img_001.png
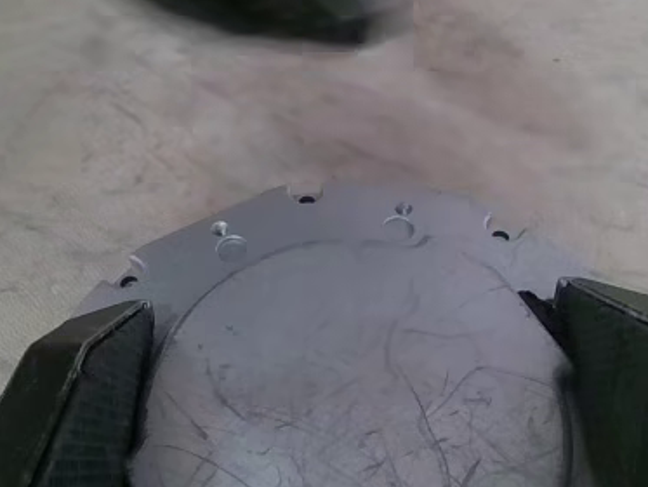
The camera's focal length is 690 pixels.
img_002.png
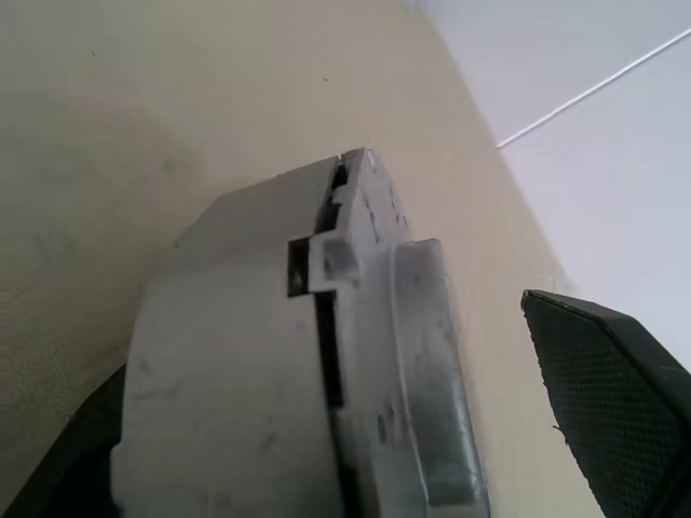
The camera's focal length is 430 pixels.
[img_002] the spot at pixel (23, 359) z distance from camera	7.8 centimetres
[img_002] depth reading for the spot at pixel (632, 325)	7.1 centimetres
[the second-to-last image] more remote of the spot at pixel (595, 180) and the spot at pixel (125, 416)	The spot at pixel (595, 180)
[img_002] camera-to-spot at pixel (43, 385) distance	7.8 centimetres
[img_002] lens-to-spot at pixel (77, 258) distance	9.2 centimetres
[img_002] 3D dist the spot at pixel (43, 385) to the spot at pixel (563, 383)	10.0 centimetres
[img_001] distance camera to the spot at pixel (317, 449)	8.6 centimetres
